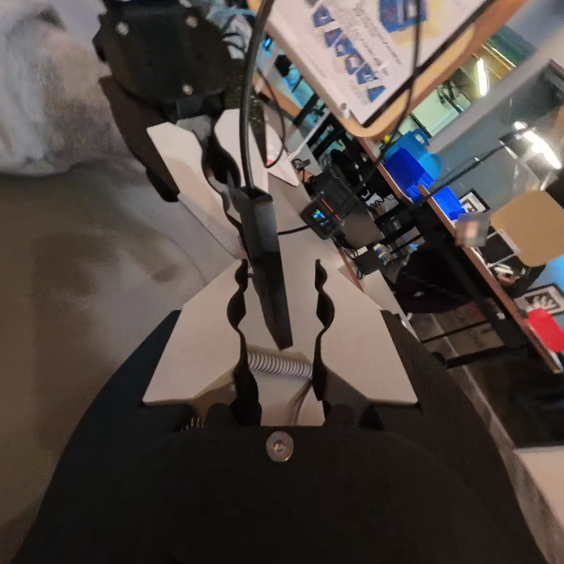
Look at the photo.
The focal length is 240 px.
depth of point (45, 362) (m) = 0.139
measured depth of point (357, 157) (m) = 1.895
point (497, 51) observed depth (m) = 3.035
sensor-to-point (397, 34) distance (m) = 0.388
point (85, 23) or point (531, 507) farther away = point (531, 507)
point (357, 157) to point (397, 34) straight line (m) = 1.671
